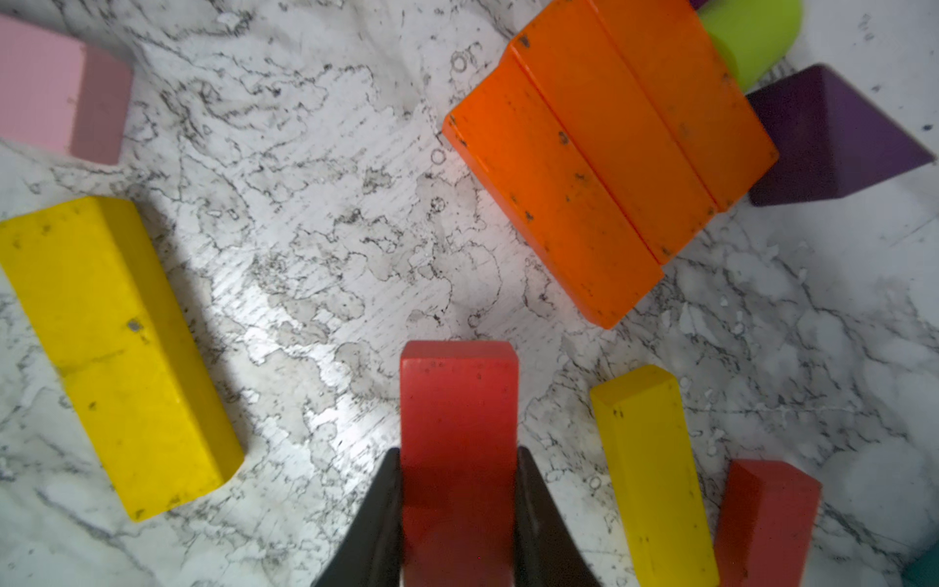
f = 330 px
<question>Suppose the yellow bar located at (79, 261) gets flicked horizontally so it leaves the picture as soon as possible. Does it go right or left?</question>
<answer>Left.</answer>
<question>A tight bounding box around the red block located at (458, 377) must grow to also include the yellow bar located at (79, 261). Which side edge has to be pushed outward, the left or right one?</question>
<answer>Left.</answer>
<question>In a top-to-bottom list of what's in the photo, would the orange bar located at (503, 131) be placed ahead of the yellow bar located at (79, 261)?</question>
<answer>Yes.</answer>
